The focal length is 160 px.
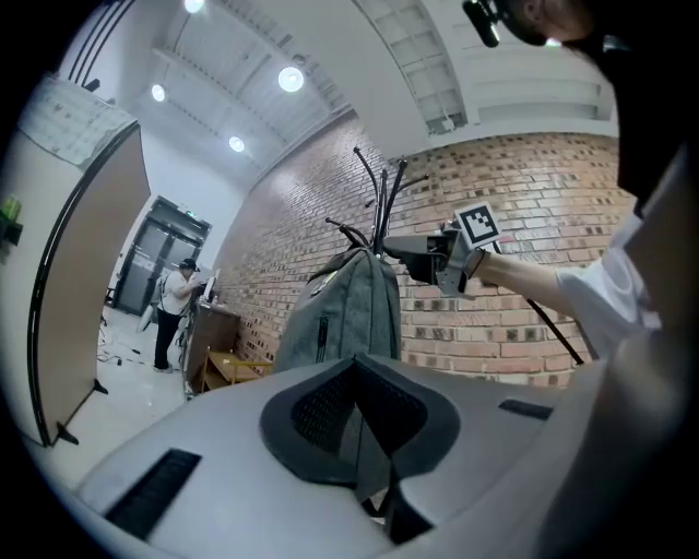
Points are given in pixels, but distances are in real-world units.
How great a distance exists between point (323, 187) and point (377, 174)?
23.70 inches

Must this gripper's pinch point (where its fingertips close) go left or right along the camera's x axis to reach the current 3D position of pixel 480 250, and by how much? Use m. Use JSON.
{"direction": "right", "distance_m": 0.182}

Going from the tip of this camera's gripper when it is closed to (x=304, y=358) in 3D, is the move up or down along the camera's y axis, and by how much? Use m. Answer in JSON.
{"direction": "down", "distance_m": 0.053}

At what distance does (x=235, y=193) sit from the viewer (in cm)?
321.0

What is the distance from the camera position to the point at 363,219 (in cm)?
102.1

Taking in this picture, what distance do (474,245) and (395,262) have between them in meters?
0.54

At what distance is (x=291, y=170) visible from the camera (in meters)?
2.27

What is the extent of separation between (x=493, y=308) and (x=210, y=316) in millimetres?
1805

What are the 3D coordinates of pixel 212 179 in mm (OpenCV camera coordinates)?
(-3139, -2240, 2732)

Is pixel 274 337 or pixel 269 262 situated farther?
pixel 269 262

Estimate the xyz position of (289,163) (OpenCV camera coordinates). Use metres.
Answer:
(-1.108, -2.084, 2.520)

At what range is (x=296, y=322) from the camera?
0.789 feet

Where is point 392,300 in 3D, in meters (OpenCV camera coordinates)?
(0.058, 0.032, 0.229)

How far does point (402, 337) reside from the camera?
609 millimetres

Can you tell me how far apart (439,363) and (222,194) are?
183.50 inches

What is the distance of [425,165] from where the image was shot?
0.84 meters

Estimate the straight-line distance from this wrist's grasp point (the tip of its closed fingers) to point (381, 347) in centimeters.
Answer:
9.0

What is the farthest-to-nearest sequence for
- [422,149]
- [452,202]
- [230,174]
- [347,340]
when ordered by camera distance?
[230,174] → [422,149] → [452,202] → [347,340]

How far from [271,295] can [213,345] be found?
690 millimetres

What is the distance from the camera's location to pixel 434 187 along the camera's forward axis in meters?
0.75

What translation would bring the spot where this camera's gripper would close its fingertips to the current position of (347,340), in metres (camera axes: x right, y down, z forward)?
(-0.012, 0.022, 0.084)

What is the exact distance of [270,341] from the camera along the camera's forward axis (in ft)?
3.68

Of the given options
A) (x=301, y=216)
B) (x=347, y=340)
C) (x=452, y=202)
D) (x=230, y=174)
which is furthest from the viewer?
(x=230, y=174)

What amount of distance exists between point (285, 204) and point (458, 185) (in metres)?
1.81

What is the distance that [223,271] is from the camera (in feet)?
7.87

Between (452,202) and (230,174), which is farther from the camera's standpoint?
(230,174)
